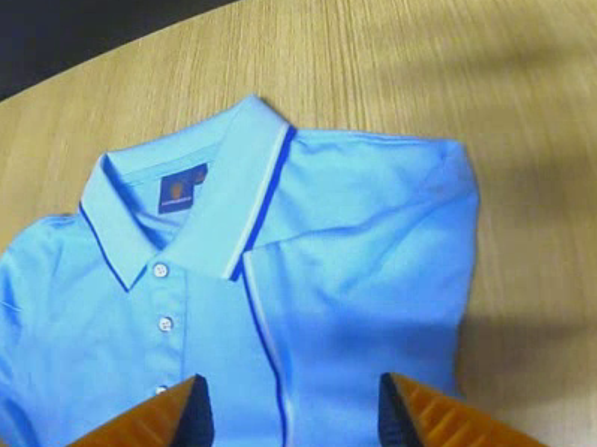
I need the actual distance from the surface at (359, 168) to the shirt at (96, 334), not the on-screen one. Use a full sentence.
Taking depth into account, the surface at (359, 168) and the shirt at (96, 334) are 7.8 inches apart.
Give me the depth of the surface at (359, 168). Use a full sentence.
The estimated depth of the surface at (359, 168) from the camera is 9.8 inches.
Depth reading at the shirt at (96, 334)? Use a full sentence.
The shirt at (96, 334) lies at roughly 10.9 inches from the camera.
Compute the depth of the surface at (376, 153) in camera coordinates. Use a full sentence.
From the look of it, the surface at (376, 153) is 9.8 inches from the camera.
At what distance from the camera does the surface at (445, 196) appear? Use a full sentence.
The estimated depth of the surface at (445, 196) from the camera is 8.7 inches.
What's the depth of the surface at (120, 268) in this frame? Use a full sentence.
The surface at (120, 268) has a depth from the camera of 11.2 inches.
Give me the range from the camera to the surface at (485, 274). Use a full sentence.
The range from the camera to the surface at (485, 274) is 8.2 inches.
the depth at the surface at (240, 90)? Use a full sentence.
In camera coordinates, the surface at (240, 90) has a depth of 12.4 inches.
